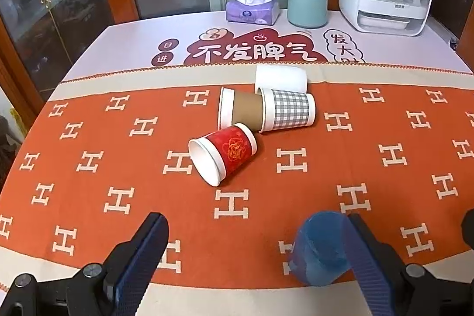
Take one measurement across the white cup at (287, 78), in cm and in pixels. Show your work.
Actual size ~ 9.5 cm
Opposite edges: (255, 77), (307, 79)
Apparent size = sqrt((307 - 255)**2 + (79 - 77)**2) = 52 px
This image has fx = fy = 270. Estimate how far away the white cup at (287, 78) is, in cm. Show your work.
Depth = focal length * actual size / apparent size = 270 * 9.5 / 52 = 49.3 cm
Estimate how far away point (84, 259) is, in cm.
31.2
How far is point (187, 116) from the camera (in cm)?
49.3
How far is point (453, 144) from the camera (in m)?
0.43
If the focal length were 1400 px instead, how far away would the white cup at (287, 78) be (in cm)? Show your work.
Depth = focal length * actual size / apparent size = 1400 * 9.5 / 52 = 255.8 cm
